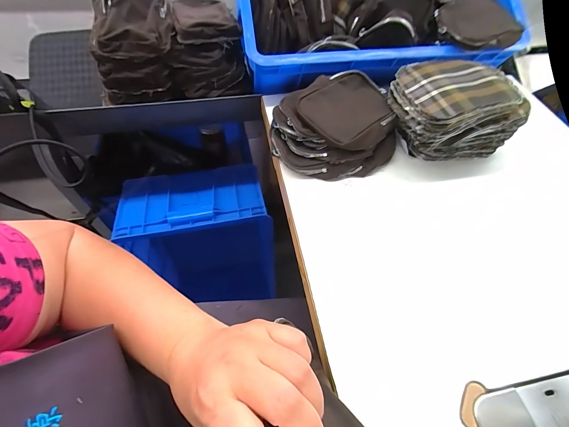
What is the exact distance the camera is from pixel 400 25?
1.625 feet

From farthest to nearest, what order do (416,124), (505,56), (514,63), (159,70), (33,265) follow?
(514,63) > (505,56) > (159,70) > (416,124) > (33,265)

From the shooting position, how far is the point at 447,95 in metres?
0.397

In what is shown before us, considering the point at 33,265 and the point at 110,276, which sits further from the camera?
the point at 110,276

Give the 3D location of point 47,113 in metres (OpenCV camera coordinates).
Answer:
(-0.413, -0.174, 0.505)

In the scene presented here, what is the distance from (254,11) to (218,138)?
0.474 meters

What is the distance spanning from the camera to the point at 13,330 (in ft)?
0.682

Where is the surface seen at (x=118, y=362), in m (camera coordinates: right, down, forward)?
(-0.130, 0.116, 0.226)

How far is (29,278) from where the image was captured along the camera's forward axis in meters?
0.229

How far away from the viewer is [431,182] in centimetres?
44.9

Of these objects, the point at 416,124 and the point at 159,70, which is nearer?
the point at 416,124

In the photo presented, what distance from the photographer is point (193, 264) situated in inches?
27.76

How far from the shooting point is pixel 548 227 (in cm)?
42.7

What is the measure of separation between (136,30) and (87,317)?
44.0 cm

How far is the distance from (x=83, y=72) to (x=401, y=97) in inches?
26.04

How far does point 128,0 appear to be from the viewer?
0.493 meters

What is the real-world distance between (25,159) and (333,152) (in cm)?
107.2

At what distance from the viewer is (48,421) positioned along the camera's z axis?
172mm

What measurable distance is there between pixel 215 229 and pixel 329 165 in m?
0.345

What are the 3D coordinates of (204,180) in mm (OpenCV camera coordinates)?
(-208, -86, 750)

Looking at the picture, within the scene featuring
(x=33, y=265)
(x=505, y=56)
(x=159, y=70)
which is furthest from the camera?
(x=505, y=56)

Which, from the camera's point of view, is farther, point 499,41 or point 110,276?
point 499,41

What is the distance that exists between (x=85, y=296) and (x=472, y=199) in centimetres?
51.0
